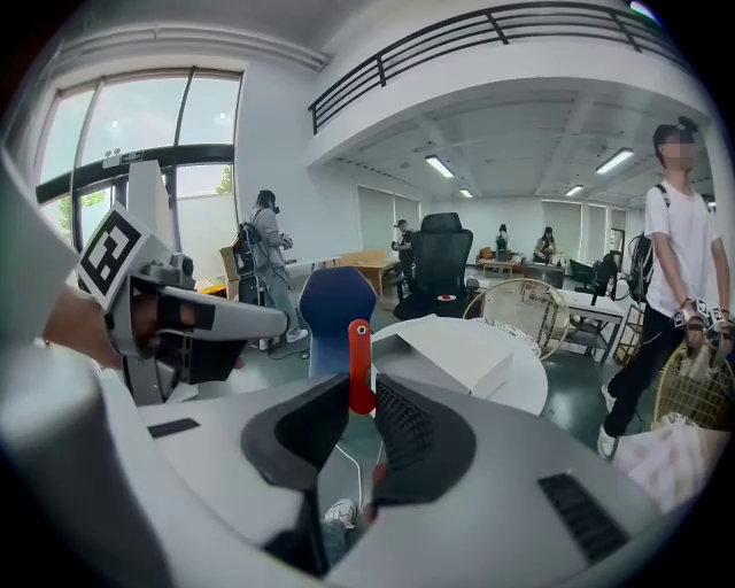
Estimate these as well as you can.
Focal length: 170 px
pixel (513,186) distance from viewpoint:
357 centimeters
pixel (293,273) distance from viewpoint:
262 centimeters
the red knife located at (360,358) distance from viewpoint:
10 centimeters
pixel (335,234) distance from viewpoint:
329 centimeters
